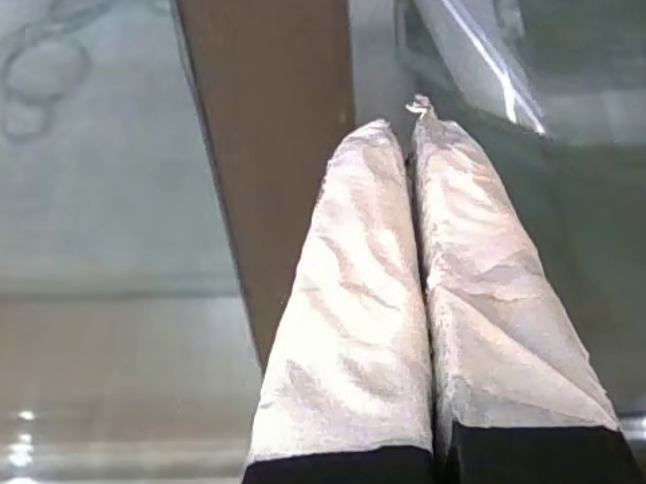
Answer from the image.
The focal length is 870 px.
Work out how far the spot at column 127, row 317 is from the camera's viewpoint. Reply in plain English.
82.3 centimeters, roughly.
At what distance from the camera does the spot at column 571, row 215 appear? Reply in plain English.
69.5 centimeters from the camera.
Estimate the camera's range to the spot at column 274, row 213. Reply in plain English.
Looks like 55.6 centimeters.
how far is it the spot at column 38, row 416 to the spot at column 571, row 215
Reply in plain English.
Around 62.4 centimeters.
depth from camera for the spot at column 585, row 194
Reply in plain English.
That's 67.0 centimeters.
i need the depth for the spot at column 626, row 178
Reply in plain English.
Around 66.0 centimeters.
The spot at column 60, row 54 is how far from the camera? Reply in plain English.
I'd say 53.8 centimeters.
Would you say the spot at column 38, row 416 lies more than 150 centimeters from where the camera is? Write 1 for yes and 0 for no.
0
